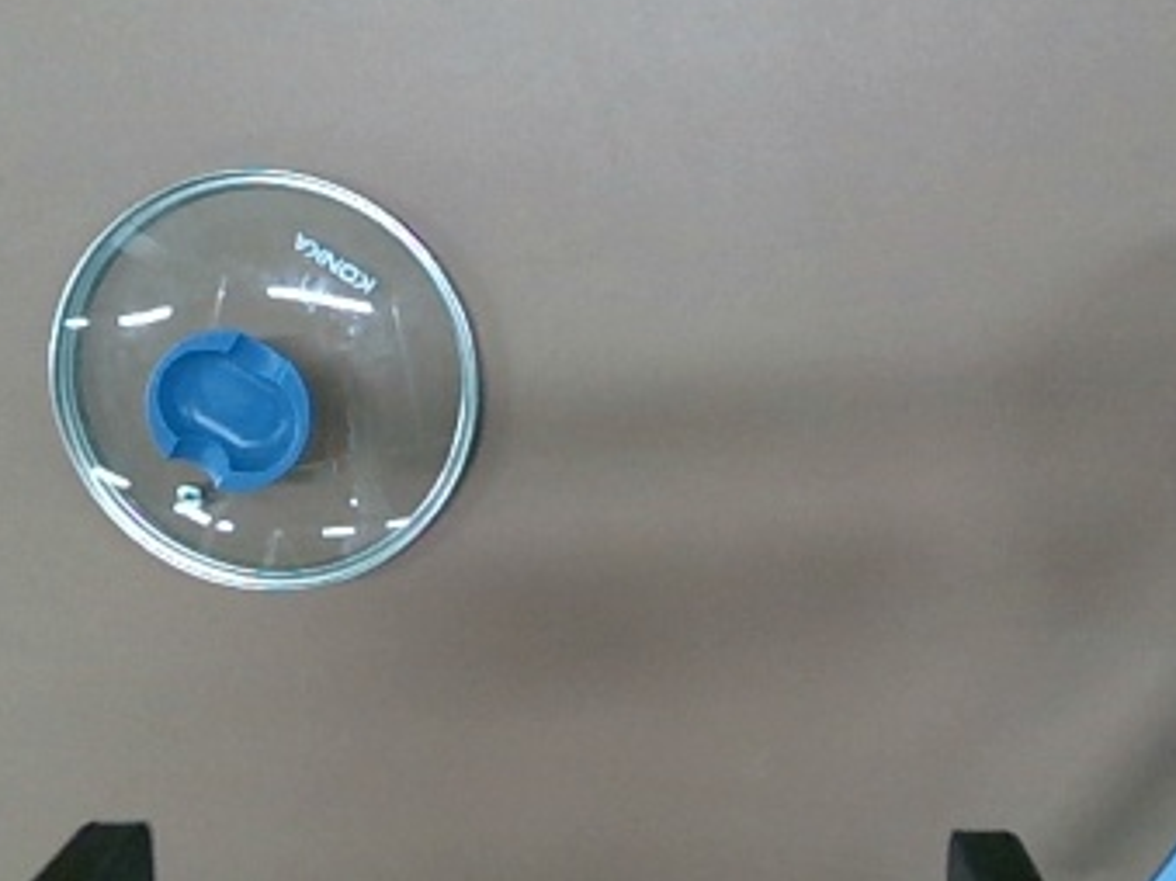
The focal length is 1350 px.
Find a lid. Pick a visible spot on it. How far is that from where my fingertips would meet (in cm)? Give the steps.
Where the fingertips would meet: at (557, 856), depth ~ 16.4 cm
Lid: at (265, 348), depth ~ 49.0 cm
Ahead = object depth - fingertip depth = 49.0 - 16.4 = 32.6 cm
Right of the fingertips ~ -12.7 cm
Down from the fingertips ~ -6.2 cm
Total distance = sqrt(ahead**2 + right**2 + down**2) = sqrt(32.6**2 + (-12.7)**2 + (-6.2)**2) = 35.5 cm
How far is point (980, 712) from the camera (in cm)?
56.1
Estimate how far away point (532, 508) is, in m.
0.550
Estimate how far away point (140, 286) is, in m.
0.538
